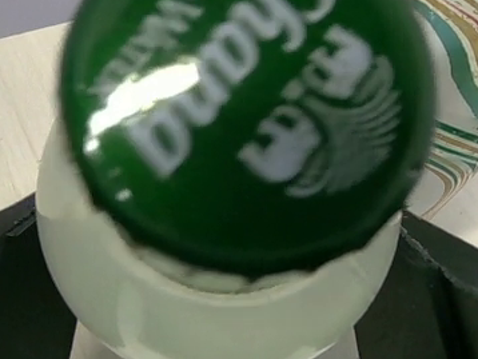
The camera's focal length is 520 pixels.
Q1. sideways offset the bottle at (238, 146) vs gripper
A1. 0.2 inches right.

Q2. How far does the camera sit from the bottle at (238, 146)?
A) 7.3 inches B) 3.2 inches C) 4.9 inches D) 11.0 inches
A2. B

